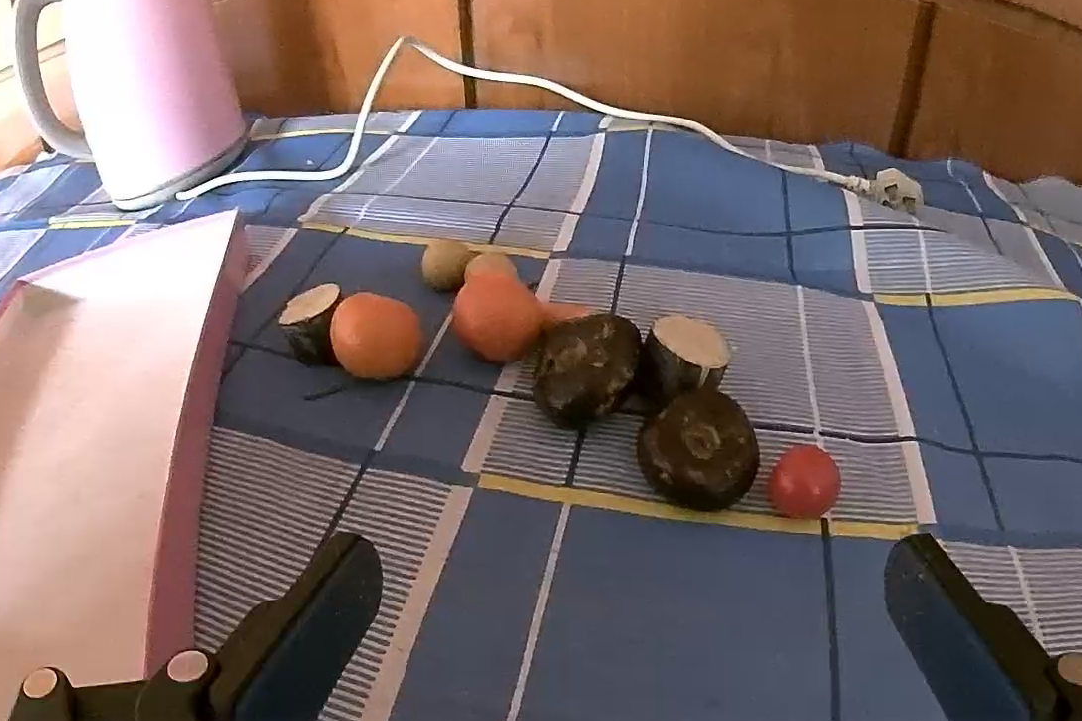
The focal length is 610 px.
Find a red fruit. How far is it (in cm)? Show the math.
Pixel: (802, 484)
Endpoints: (804, 445), (804, 517)
Apparent span = 517 - 445 = 72 px
Actual span ≈ 2.4 cm
Distance from the camera = focal length * actual span / apparent span = 610 * 2.4 / 72 = 20.3 cm
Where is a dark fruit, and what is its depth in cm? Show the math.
Pixel: (696, 448)
Endpoints: (664, 408), (739, 499)
Apparent span = sqrt((739 - 664)^2 + (499 - 408)^2) = 118 px
Actual span ≈ 4.0 cm
Distance from the camera = focal length * actual span / apparent span = 610 * 4.0 / 118 = 20.7 cm
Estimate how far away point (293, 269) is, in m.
0.300
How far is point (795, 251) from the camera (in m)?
0.336
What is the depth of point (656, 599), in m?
0.177
